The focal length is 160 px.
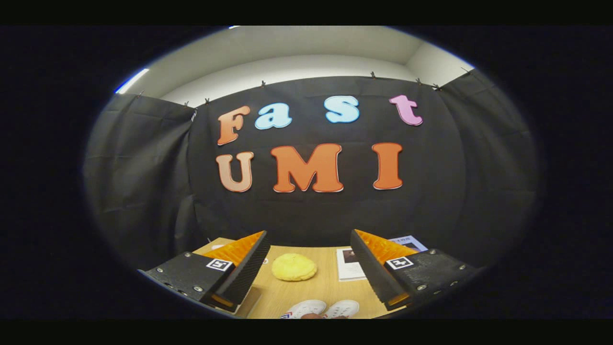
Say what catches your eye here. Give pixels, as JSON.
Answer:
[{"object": "wooden table", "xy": [306, 292]}, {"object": "printed sheet", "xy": [348, 264]}, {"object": "storage box", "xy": [251, 299]}, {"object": "bluish booklet", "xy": [409, 242]}]

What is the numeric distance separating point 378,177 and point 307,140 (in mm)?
307

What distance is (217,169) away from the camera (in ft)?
2.27

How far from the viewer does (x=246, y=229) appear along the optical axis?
0.69 m

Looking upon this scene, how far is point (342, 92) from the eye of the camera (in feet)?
1.63

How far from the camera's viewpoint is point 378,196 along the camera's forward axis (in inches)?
20.24

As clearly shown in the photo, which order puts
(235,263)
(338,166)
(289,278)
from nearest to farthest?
(235,263)
(289,278)
(338,166)

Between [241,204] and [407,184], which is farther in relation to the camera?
[241,204]

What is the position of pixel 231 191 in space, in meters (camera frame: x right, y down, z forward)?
(-0.279, 0.008, 0.684)

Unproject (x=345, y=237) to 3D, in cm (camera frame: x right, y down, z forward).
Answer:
(22.0, 19.5, 56.9)

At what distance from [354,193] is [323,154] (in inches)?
7.42

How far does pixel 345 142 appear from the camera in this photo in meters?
0.53

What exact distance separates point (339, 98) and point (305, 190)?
0.40 meters

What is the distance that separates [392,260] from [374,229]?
0.55 metres

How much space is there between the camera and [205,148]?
0.69m

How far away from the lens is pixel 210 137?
0.68 m

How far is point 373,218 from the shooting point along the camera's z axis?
1.734 ft

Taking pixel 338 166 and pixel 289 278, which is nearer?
pixel 289 278
